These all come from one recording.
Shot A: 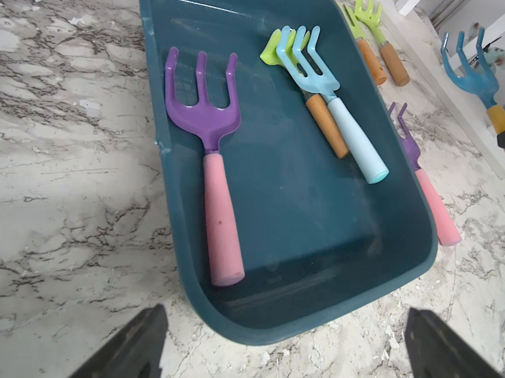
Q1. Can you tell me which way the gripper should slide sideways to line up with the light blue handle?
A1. right

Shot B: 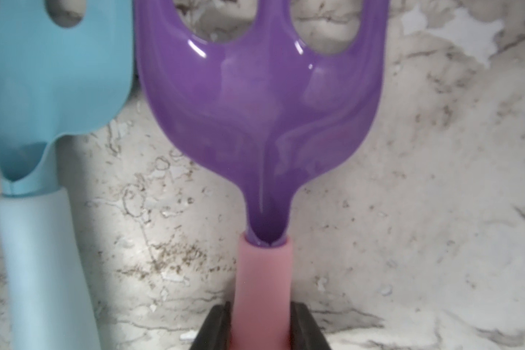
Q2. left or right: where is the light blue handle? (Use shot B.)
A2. left

